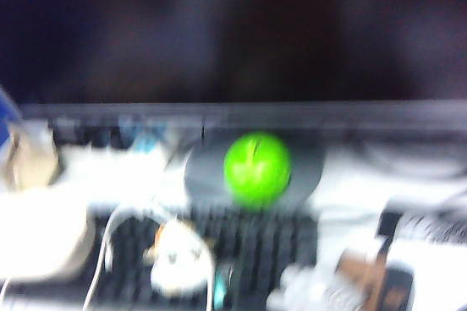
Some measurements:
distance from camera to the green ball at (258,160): 17.4 in
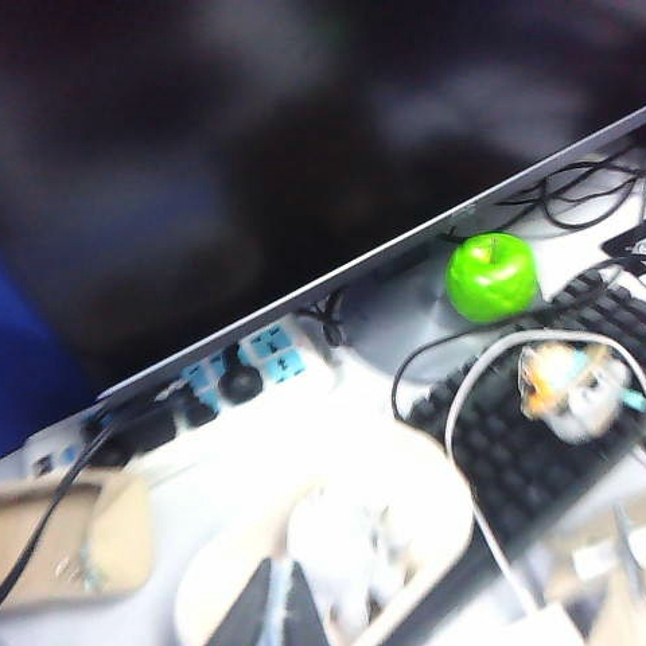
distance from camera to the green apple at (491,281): 20.6 in
